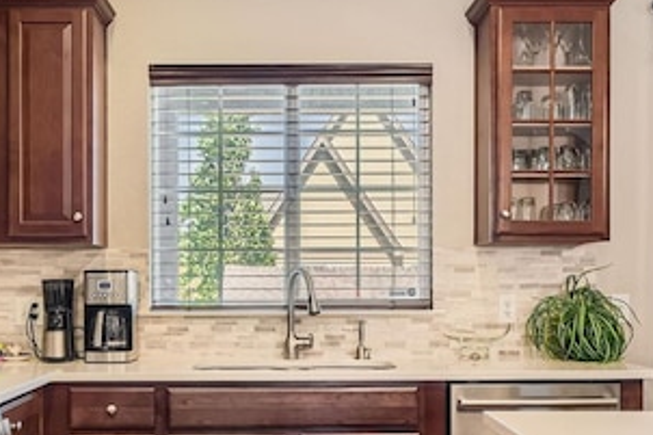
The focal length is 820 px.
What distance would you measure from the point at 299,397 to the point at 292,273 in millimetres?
750

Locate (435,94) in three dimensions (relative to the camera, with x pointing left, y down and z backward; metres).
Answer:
(-0.46, -0.52, -3.57)

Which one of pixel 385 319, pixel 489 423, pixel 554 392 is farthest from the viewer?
pixel 385 319

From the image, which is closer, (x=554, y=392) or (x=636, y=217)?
(x=554, y=392)

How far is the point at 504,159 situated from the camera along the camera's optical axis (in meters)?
3.31

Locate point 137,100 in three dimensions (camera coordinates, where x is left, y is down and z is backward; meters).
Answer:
(0.81, -0.49, -3.53)

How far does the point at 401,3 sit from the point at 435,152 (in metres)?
0.65

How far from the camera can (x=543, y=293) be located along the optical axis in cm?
354

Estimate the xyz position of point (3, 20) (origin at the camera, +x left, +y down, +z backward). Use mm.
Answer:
(1248, -754, -3195)

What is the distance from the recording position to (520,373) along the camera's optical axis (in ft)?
9.70

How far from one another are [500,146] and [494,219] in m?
0.29

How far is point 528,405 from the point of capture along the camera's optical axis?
2.93m

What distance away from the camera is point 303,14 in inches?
142

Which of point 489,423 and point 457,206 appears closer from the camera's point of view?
point 489,423

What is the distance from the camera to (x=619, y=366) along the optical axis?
3.15 meters

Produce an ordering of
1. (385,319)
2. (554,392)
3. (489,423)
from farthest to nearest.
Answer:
(385,319) → (554,392) → (489,423)

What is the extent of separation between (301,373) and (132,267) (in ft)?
3.23

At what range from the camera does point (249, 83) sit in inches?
141

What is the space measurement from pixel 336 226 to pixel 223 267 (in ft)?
1.71

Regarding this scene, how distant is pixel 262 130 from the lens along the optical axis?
3601 millimetres

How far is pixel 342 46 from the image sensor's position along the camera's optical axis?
11.8 feet

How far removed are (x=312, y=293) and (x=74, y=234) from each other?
100 centimetres
